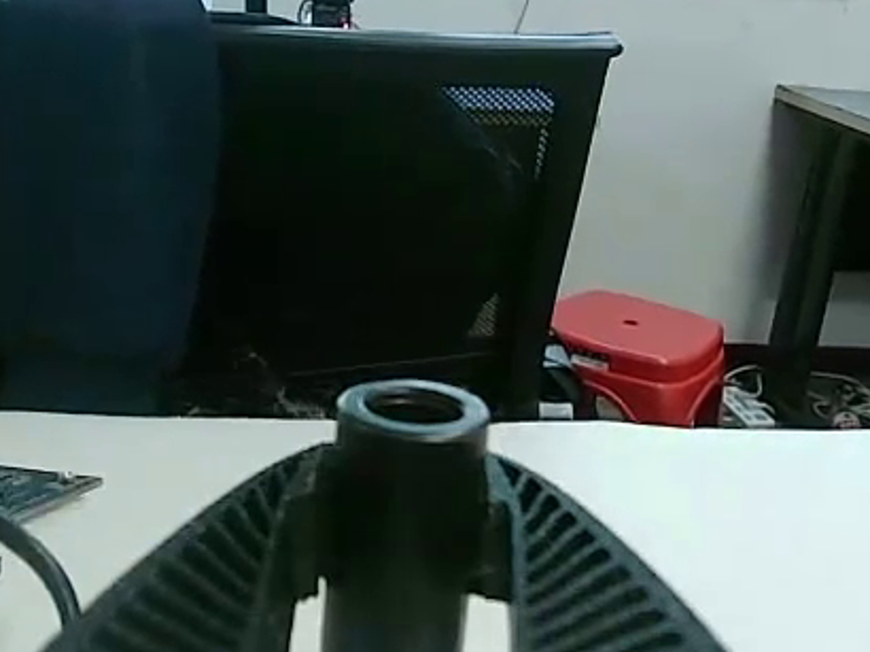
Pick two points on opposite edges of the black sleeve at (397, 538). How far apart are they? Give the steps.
Actual size ≈ 2.1 cm
Endpoints: (324, 537), (483, 541)
Size in pixels = √((483 - 324)² + (541 - 537)²) = 159 px
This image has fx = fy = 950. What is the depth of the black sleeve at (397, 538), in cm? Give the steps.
Distance from the camera = focal length × actual size / size in pixels = 950 × 2.1 / 159 = 12.5 cm
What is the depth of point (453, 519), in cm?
12.6
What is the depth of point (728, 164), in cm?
255.8
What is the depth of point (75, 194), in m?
0.629
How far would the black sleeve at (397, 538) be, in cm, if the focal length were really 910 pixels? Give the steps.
Distance from the camera = focal length × actual size / size in pixels = 910 × 2.1 / 159 = 12.0 cm
